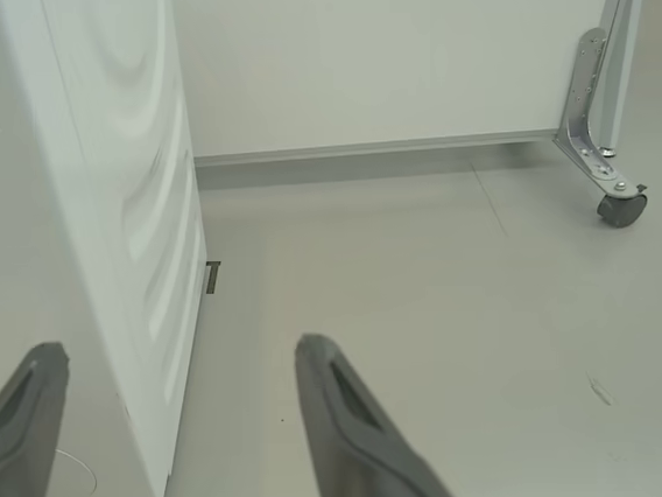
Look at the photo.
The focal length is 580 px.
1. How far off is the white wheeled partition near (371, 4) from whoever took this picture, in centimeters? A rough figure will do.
About 86cm.
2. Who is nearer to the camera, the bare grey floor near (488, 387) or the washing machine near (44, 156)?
The washing machine.
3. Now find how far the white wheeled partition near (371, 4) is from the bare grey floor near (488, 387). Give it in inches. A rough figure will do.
About 21in.
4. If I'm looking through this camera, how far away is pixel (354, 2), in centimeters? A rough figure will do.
About 86cm.
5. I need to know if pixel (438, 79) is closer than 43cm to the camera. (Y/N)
N.
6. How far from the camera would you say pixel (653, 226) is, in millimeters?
About 935mm.
